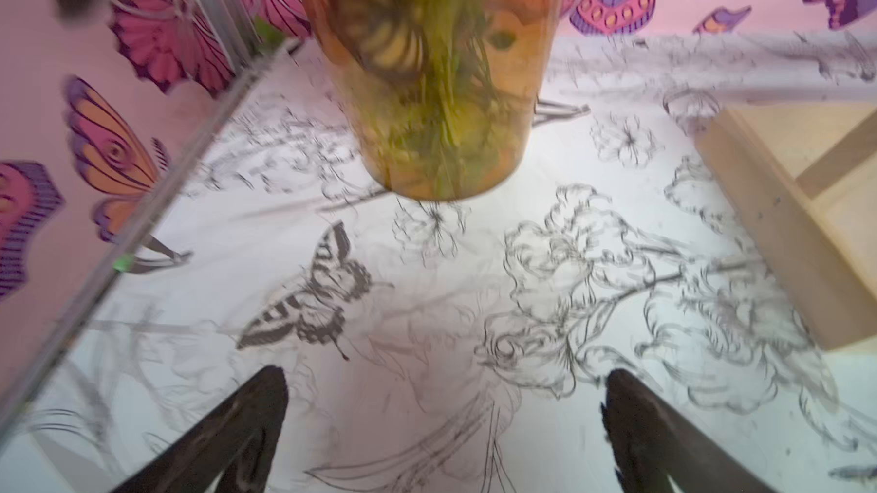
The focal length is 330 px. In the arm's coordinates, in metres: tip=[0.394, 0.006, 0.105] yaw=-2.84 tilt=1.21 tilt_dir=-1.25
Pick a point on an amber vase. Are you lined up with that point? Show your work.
Amber vase: at (440, 91)
Spot straight below the gripper: (455, 438)
Offset right in the image ≈ -0.002 m
Offset up in the image ≈ 0.134 m
Image right, in the arm's axes = (cos(yaw), sin(yaw)) = (cos(-2.84), sin(-2.84)) = (-0.955, -0.297)
Image up, in the arm's axes = (-sin(yaw), cos(yaw)) = (0.297, -0.955)
Move = offset right × image right + offset up × image up = -0.002 × (-0.955, -0.297) + 0.134 × (0.297, -0.955) = (0.042, -0.127) m
New position = tip + move = (0.394, 0.006) + (0.042, -0.127) = (0.436, -0.121) m
Length of the move = √(0.042² + (-0.127)²) = 0.134 m
Lined up (within 0.02 m)? 0.134 ≥ 0.02, so no
